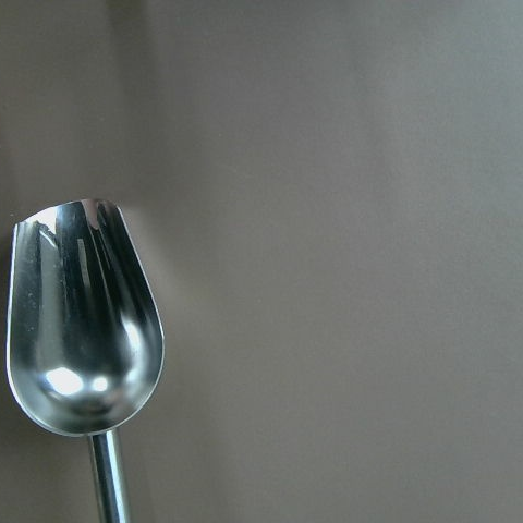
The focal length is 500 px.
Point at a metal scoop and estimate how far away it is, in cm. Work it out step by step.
Pixel: (82, 328)
Opposite edges: (5, 361), (162, 361)
Span in the image = 162 - 5 = 157 px
Actual span: about 9.7 cm
Depth = focal length * actual span / span in the image = 500 * 9.7 / 157 = 30.9 cm
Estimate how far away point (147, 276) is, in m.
0.341
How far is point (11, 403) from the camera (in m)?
0.346
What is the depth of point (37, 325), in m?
0.316
